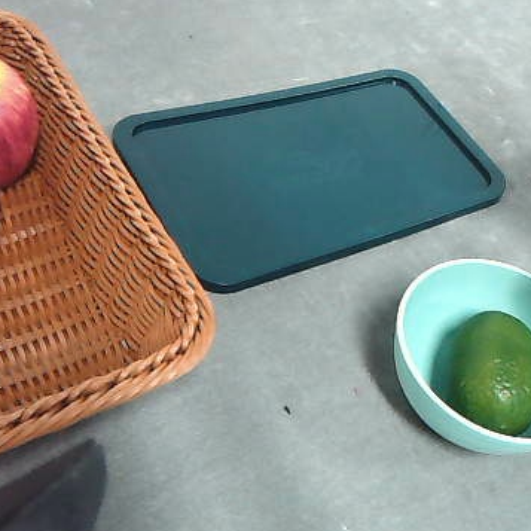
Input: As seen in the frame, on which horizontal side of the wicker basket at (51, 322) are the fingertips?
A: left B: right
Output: B
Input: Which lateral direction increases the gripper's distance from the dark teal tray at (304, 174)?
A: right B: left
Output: A
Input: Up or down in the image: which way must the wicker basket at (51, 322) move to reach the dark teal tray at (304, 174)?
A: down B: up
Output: B
